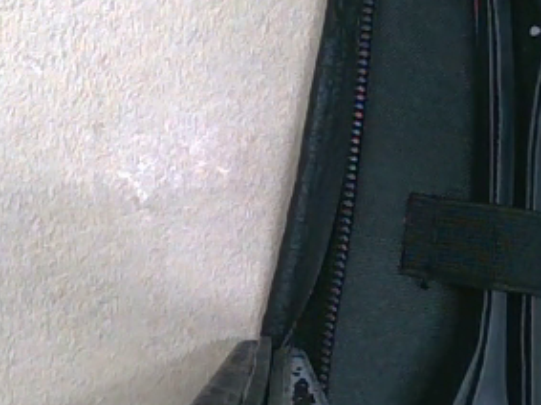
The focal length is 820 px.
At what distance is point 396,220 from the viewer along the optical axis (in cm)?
15.9

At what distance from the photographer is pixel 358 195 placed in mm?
158

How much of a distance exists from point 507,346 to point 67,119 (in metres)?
0.094

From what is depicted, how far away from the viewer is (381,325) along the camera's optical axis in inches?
6.20

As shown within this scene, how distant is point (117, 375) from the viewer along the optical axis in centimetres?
14.9

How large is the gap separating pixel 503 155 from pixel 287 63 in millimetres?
47

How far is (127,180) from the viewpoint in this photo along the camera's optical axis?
0.151m

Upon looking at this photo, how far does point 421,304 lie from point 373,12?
0.058 m

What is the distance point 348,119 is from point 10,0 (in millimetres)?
65

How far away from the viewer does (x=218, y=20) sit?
0.515 feet

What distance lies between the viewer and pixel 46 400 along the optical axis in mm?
146

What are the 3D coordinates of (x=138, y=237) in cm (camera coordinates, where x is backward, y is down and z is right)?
(-15.1, 0.7, -2.4)

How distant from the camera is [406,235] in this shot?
15.9 cm

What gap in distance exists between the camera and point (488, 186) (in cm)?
16.2

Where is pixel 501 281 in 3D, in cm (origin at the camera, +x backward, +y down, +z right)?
(-16.1, 1.6, 4.6)

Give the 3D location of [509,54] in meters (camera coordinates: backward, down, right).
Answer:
(-0.164, -0.030, 0.048)

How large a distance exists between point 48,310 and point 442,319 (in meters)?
0.074
